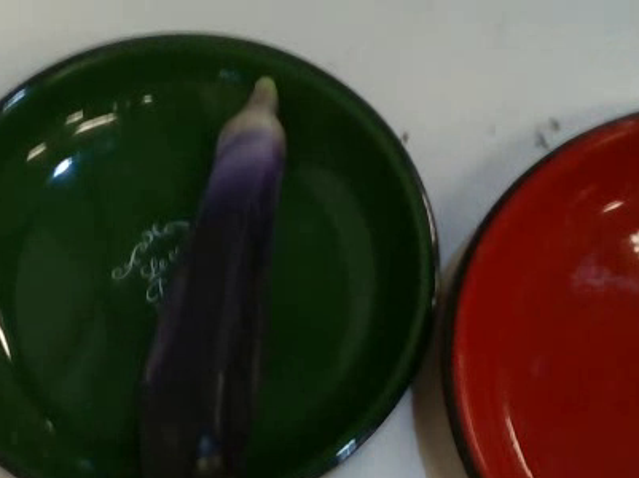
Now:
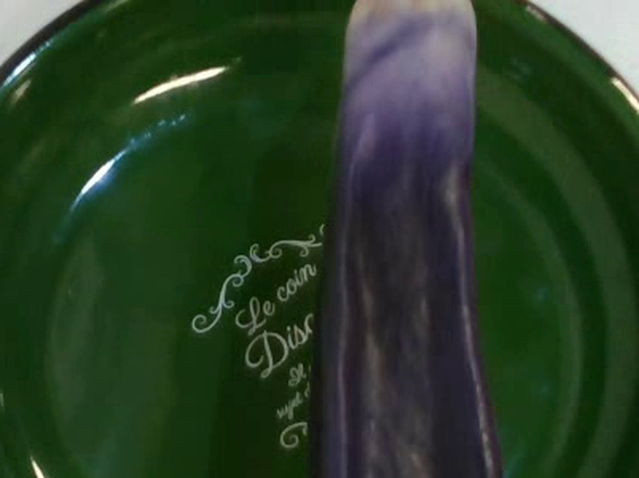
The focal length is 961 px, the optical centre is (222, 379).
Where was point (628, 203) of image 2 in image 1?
[384, 194]
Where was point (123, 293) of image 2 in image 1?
[68, 252]
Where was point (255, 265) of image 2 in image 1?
[155, 237]
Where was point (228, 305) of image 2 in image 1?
[136, 262]
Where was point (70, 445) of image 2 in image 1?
[28, 346]
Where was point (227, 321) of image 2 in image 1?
[135, 272]
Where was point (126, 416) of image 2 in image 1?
[65, 329]
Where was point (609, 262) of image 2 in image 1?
[375, 232]
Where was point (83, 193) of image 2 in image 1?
[45, 188]
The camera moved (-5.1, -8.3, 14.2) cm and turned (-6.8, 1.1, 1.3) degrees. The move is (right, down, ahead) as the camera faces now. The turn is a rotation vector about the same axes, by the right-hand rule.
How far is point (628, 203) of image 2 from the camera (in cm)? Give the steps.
In image 1: (384, 194)
Lens distortion: small
Corrected for the turn = (384, 194) rotated by (6.8, -1.1, -1.3) degrees = (364, 70)
Parallax in x = 364 - 628 = -264 px
Pixels from centre = 364 - 222 = 142 px
Depth = (focal length * move right - pixels from centre * move ahead) / parallax = (961 * (-5.1) - 142 * 14.2) / (-264) = (-4901.1 - 2016.4) / (-264) = -6917.5 / (-264) = 26.2 cm
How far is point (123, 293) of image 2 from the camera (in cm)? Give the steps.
In image 1: (68, 252)
Lens distortion: small
Corrected for the turn = (68, 252) rotated by (6.8, -1.1, -1.3) degrees = (41, 137)
Parallax in y = 137 - 293 = -156 px
Pixels from centre = 137 - 379 = -242 px
Depth = (focal length * move down - pixels from centre * move ahead) / parallax = (961 * (-8.3) - (-242) * 14.2) / (-156) = (-7976.3 - (-3436.4)) / (-156) = -4539.9 / (-156) = 29.1 cm
